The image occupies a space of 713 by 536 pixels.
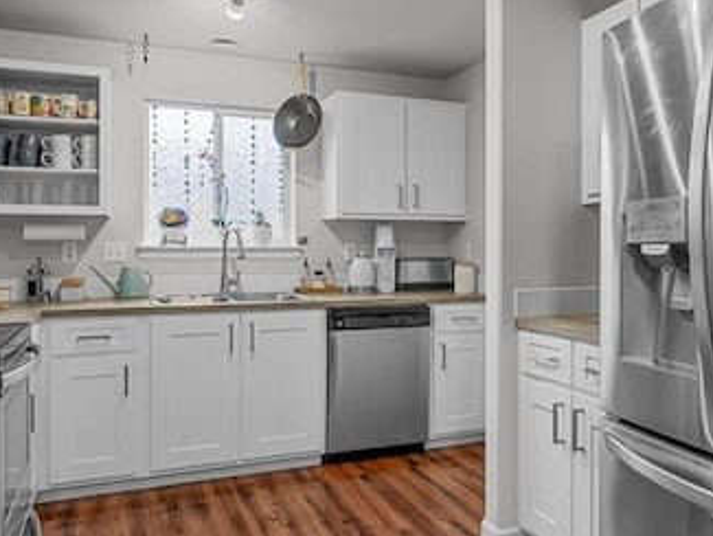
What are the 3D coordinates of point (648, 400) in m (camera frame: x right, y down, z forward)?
(0.75, 0.34, 1.63)

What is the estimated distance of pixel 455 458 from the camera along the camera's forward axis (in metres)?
3.74

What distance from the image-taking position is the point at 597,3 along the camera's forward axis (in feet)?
9.16

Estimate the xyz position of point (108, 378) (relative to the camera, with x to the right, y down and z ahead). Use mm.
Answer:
(-1203, 540, 3279)

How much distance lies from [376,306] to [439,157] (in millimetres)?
1246

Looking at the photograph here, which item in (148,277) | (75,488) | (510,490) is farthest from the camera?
(148,277)

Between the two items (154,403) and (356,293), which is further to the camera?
(356,293)

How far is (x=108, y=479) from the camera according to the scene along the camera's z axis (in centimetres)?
328

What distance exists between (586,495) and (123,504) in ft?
7.08

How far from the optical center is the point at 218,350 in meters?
3.46

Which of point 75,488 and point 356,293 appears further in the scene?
point 356,293

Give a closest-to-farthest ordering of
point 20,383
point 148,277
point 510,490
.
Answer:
point 20,383
point 510,490
point 148,277

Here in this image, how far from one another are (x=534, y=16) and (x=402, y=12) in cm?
94

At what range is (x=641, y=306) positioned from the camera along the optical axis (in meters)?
1.66

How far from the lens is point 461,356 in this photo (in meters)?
3.88

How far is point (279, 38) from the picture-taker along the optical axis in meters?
3.87

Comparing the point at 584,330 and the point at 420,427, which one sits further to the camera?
the point at 420,427

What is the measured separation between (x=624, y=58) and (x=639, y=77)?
0.10 metres

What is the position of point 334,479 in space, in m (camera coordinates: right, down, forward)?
(-0.10, 1.10, 3.43)

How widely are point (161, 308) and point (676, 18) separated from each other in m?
2.66

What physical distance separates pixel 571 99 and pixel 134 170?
8.57 feet

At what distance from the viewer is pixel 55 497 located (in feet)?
10.6

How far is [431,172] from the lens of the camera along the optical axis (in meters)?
4.34
